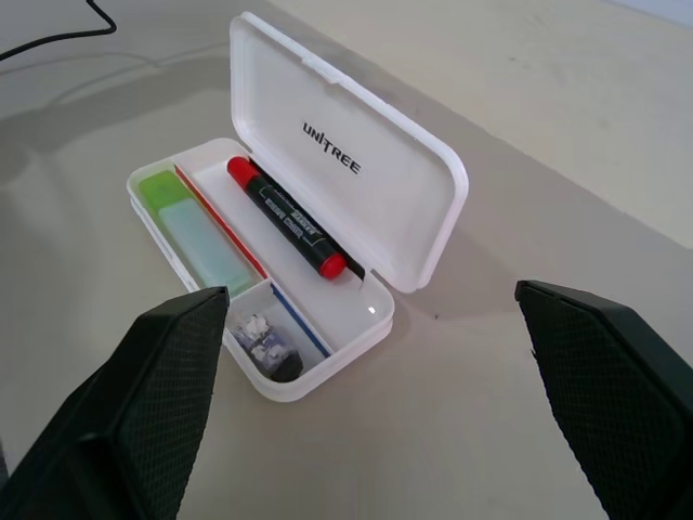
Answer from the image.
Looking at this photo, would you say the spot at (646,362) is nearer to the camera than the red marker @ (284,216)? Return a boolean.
True

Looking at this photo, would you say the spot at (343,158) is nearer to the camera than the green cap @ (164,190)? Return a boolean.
True

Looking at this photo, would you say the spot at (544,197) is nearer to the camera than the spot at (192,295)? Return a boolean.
False

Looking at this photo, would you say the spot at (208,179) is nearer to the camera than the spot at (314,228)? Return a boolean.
False

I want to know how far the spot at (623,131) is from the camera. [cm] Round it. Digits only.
39

